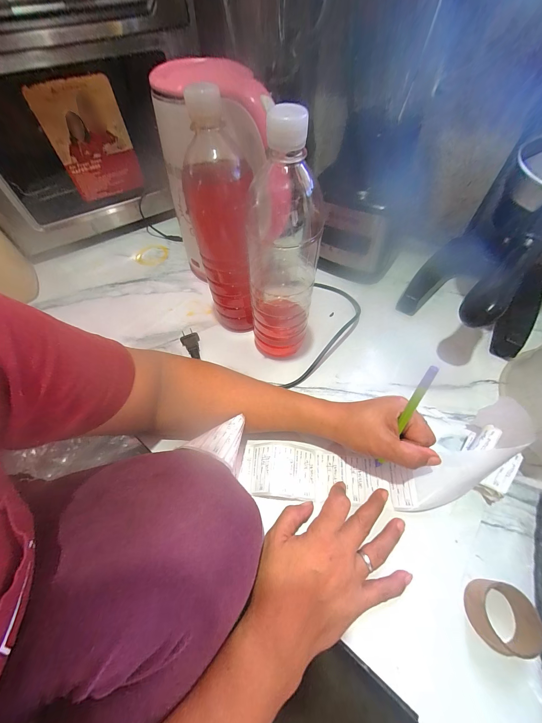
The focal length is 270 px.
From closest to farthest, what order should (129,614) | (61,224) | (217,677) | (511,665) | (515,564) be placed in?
(129,614) < (217,677) < (511,665) < (515,564) < (61,224)

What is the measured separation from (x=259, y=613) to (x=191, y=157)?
1.365ft

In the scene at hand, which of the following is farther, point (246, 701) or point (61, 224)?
point (61, 224)

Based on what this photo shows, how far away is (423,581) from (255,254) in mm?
369

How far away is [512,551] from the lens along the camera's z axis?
0.266 meters

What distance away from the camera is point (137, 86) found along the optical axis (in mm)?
440

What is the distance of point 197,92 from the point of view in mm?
227

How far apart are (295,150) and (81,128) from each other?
454 mm

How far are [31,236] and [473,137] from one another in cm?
78.7

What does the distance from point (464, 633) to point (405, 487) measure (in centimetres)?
11.7

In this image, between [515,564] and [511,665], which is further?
[515,564]

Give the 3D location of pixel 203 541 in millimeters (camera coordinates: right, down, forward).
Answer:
(-47, 125, 189)

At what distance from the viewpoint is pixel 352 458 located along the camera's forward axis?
31.8 centimetres

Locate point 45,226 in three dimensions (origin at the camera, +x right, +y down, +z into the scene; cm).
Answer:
(-42.7, -25.6, 51.5)

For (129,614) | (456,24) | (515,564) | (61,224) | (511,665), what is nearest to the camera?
(129,614)

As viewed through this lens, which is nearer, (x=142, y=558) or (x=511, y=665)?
(x=142, y=558)

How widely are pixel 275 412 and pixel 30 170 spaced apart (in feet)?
1.952

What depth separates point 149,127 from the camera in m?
0.483

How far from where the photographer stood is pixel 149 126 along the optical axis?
48.2cm

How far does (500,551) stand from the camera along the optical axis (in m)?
0.266

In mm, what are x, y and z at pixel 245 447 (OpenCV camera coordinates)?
(-30, 104, 329)

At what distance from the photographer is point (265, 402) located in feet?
0.986

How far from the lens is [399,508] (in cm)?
28.5
